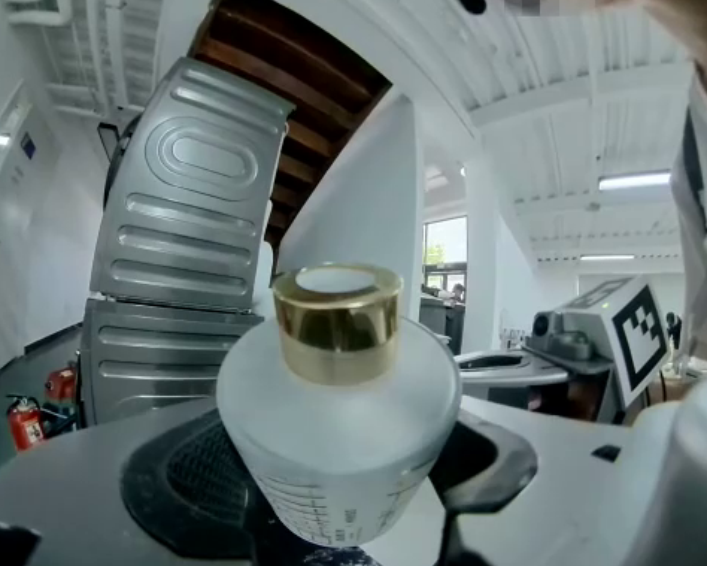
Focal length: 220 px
Input: closer to camera: the surface at <263, 135> or the surface at <385, 250>?
Output: surface at <263, 135>
Input: What is the distance between the camera and the surface at <472, 156>? I need it in meters. Digits only.
Output: 1.76
Input: What's the length of the vector from the surface at <199, 194> to the surface at <492, 223>? I need it in meters. Digits only.
Output: 1.94
Input: In three-dimensional space, how far apart are the surface at <470, 136> and the surface at <263, 135>? I need it in meters. Digits only.
Output: 1.66
Input: Tell me: the surface at <492, 223> or the surface at <199, 194>, which is nearer the camera?
Output: surface at <199, 194>
Input: So is the surface at <194, 223> further from the camera than 1 m, would you say?
Output: no
Input: i need the depth for the surface at <470, 136>
I need it in meters. Digits only.
Output: 1.54
